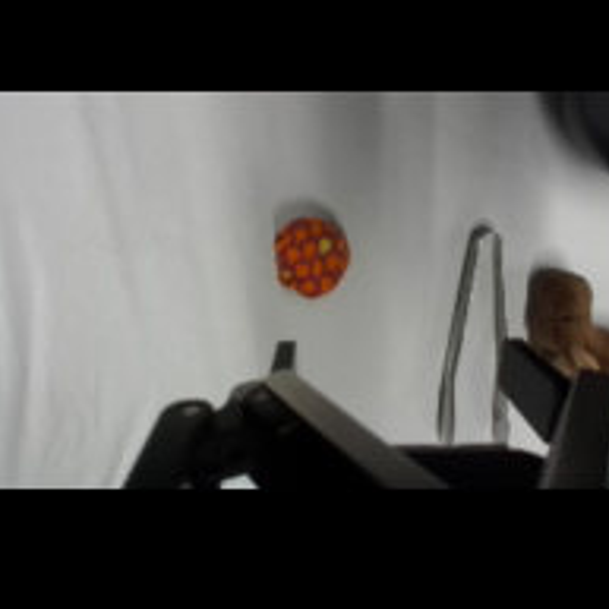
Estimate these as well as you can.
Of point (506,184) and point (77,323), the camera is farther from point (77,323).
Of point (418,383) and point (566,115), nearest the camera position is point (566,115).
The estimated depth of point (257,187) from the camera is 331mm.
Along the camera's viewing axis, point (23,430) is 434mm out.
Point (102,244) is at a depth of 356mm.
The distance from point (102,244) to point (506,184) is 363mm.
